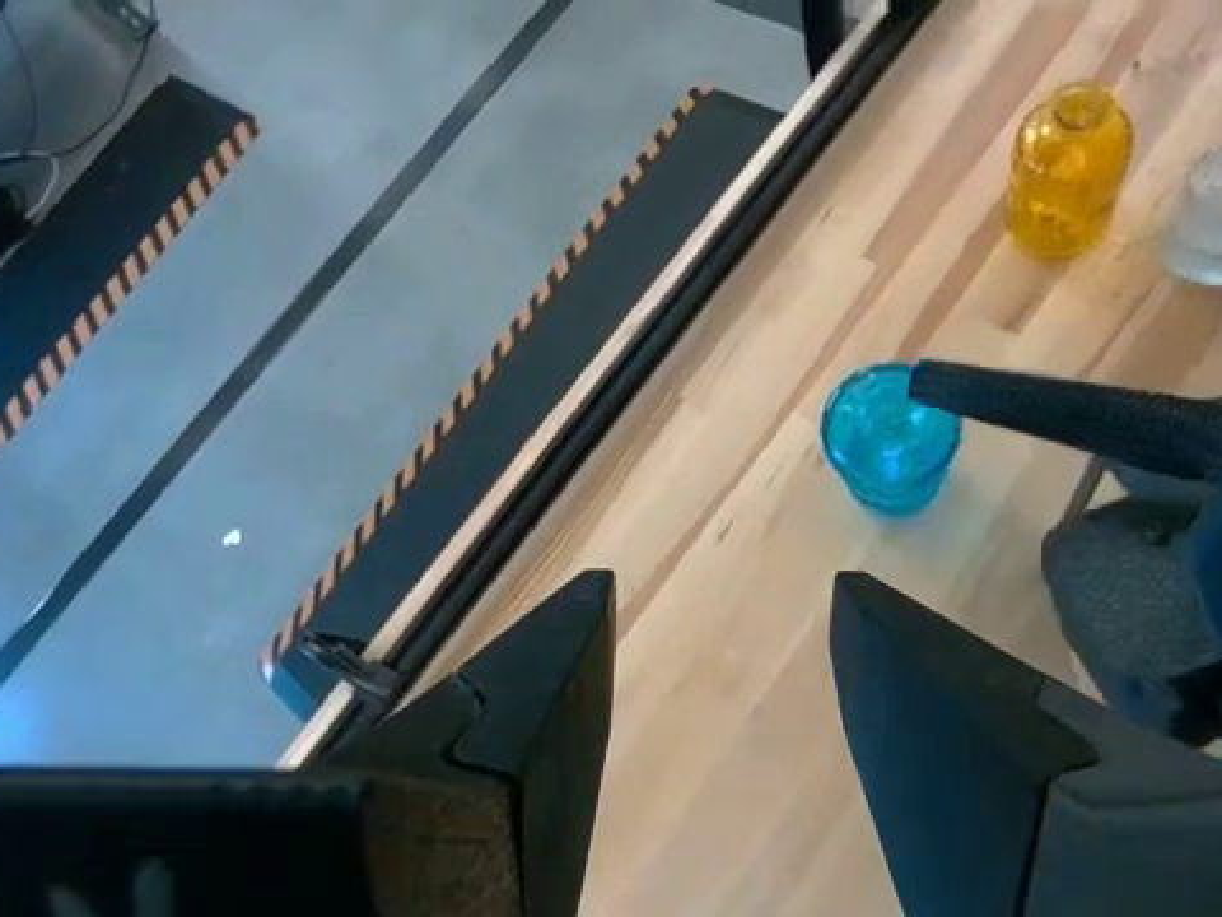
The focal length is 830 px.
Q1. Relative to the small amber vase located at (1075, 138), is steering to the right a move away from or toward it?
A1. Toward

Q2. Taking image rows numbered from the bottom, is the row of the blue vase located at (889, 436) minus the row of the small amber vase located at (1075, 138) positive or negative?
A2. Negative

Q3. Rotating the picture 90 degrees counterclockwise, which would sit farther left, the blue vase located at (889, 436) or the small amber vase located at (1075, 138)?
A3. The small amber vase

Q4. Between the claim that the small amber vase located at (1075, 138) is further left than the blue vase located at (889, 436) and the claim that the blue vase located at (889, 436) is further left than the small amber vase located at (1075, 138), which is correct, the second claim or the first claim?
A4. The second claim

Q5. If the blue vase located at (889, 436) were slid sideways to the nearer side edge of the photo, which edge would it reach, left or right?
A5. Right

